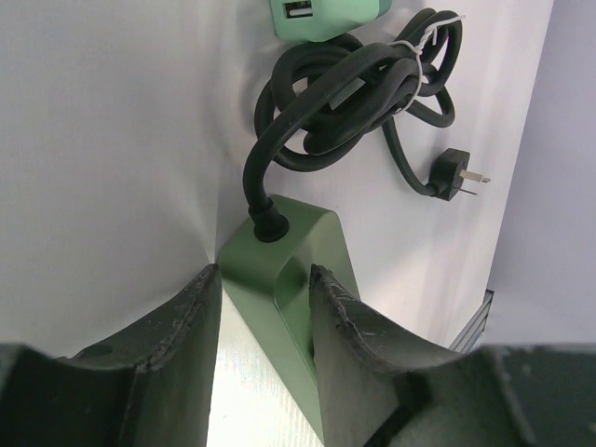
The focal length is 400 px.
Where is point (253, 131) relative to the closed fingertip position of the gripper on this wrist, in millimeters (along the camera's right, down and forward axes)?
(-4, -53, 1)

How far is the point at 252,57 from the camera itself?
0.14 meters

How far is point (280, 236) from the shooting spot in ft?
0.47

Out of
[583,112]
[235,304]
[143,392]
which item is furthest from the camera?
[583,112]

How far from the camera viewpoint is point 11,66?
0.271ft

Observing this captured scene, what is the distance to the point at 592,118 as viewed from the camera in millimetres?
603

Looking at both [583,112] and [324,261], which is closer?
[324,261]

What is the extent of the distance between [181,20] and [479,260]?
1.813ft

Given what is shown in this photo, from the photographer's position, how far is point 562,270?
2.193 feet

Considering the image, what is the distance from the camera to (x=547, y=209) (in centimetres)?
66.1

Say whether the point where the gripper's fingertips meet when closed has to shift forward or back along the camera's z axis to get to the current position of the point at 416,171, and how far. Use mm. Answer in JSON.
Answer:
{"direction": "forward", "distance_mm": 148}

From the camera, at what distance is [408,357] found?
6.8 centimetres

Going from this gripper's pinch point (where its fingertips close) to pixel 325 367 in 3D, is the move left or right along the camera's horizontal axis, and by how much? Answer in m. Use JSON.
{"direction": "right", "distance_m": 0.019}

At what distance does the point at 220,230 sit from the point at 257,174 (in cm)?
3.2

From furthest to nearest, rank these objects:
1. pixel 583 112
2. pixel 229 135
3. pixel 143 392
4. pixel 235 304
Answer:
pixel 583 112
pixel 235 304
pixel 229 135
pixel 143 392

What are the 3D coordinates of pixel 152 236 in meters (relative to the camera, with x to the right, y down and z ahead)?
(-0.046, 0.004, 0.123)

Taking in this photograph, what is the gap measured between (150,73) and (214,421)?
0.14 m

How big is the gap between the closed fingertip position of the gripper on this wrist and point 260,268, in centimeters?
1.0

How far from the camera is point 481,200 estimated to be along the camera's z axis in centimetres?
49.5

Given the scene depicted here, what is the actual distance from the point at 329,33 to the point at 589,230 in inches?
25.83

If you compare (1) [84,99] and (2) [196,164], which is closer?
(1) [84,99]

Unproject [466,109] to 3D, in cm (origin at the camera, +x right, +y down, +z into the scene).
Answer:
(14.5, -9.9, 35.7)

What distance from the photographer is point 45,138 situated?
9.1cm

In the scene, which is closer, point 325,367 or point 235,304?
point 325,367

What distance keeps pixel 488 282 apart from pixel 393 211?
54.5 cm

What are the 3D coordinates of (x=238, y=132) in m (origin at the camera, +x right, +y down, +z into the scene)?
(-0.022, -0.033, 0.144)

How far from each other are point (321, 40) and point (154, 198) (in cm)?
8.6
